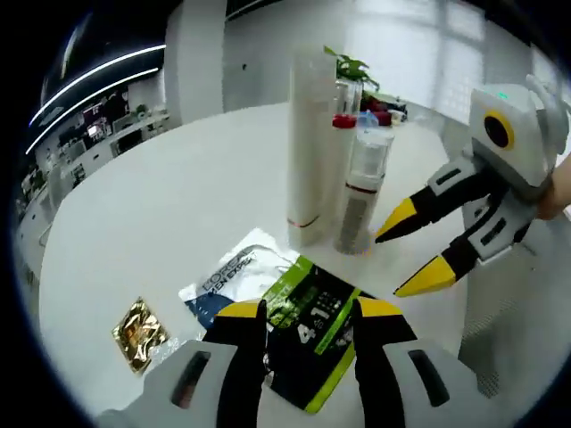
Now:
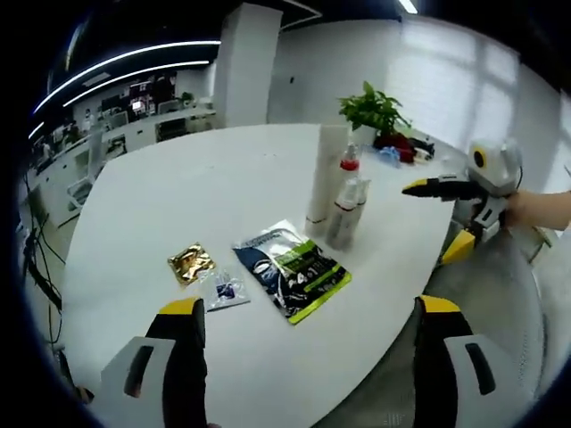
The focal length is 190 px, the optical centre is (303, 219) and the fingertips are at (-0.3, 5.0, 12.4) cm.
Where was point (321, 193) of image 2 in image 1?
[307, 173]
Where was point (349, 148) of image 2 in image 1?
[339, 90]
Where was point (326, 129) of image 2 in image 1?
[303, 59]
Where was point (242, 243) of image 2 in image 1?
[197, 289]
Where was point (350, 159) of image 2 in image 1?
[343, 110]
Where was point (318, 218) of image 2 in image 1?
[307, 217]
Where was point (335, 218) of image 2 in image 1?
[348, 208]
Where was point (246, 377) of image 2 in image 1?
out of view
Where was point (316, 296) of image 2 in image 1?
[337, 356]
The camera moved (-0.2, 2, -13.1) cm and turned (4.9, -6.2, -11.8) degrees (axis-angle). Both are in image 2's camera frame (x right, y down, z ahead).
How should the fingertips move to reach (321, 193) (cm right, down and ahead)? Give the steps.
Match in image 1: (307, 173)
Lens distortion: small
Without the rotation = (307, 173) rotated by (-4.9, 6.2, 11.8) degrees = (335, 193)
Shift in x = 335 - 321 = 14 px
Pixels from centre = 335 - 303 = 32 px
Depth = (focal length * move right - pixels from centre * move ahead) / shift = (190 * (-0.2) - 32 * (-13.1)) / 14 = (-38 - (-419.2)) / 14 = 381.2 / 14 = 27.2 cm
Right of the camera ≈ 2.6 cm
Down from the camera ≈ -3.9 cm
From the fingertips = (right, down, depth) - fingertips = (2.6, -3.9, 27.2) - (-0.3, 5.0, 12.4) = (2.9, -8.9, 14.8) cm
Between the fingers? no
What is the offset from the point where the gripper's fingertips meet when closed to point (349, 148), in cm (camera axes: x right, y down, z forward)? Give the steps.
Match in image 1: (339, 90)
Lens distortion: too large to triangulate
Depth ≈ 27.9 cm
Right of the camera ≈ 7.2 cm
Down from the camera ≈ -11.3 cm
From the fingertips = (right, down, depth) - fingertips = (7.2, -11.3, 27.9) - (-0.3, 5.0, 12.4) = (7.5, -16.3, 15.5) cm
Between the fingers? no
